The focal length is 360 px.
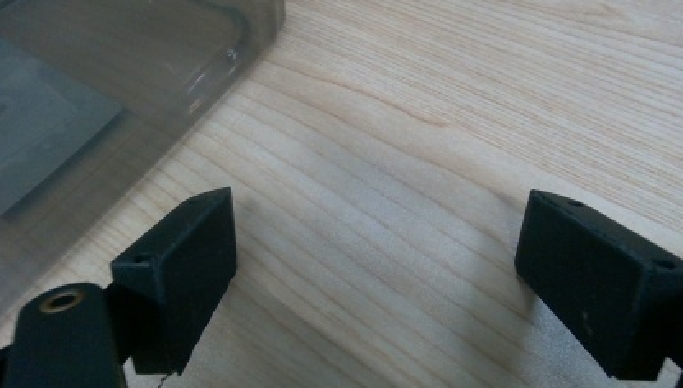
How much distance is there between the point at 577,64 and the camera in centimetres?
13.7

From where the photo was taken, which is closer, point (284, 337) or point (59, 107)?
point (284, 337)

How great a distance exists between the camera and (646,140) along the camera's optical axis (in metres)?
0.120

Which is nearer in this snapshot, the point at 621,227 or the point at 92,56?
the point at 621,227

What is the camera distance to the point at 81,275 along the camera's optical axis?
10.0cm

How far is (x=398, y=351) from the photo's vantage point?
9.1 centimetres

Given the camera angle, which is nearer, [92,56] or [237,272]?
[237,272]

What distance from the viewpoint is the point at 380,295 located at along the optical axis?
9.7cm

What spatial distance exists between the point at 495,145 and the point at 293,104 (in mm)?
71

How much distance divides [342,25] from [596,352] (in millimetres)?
137

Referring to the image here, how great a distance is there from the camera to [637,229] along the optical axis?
0.347 ft

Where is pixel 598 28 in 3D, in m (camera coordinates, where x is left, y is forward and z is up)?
(-0.106, 0.147, 0.068)

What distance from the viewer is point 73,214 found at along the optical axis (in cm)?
10.8

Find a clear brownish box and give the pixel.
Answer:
(82, 87)

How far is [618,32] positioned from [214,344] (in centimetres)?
18.8

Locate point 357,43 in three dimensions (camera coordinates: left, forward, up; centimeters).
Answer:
(-0.6, 14.3, 6.0)

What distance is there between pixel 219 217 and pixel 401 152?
0.064 metres

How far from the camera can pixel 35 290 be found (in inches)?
3.84
